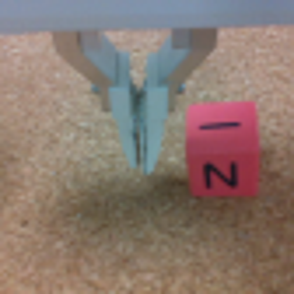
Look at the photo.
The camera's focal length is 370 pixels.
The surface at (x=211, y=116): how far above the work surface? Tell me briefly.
Measured up from the work surface, the surface at (x=211, y=116) is at 3.4 centimetres.
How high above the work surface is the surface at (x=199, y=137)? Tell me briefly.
Relative to the work surface, the height of the surface at (x=199, y=137) is 3.3 centimetres.
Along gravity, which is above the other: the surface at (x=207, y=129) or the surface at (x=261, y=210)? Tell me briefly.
Of the surface at (x=207, y=129) and the surface at (x=261, y=210), the surface at (x=207, y=129) is higher.
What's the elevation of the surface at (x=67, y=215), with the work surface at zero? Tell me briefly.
Measured up from the work surface, the surface at (x=67, y=215) is at 0.0 centimetres.
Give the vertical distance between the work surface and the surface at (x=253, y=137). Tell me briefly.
Measured up from the work surface, the surface at (x=253, y=137) is at 3.3 centimetres.
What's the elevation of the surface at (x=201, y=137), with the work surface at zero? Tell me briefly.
Measured up from the work surface, the surface at (x=201, y=137) is at 3.3 centimetres.
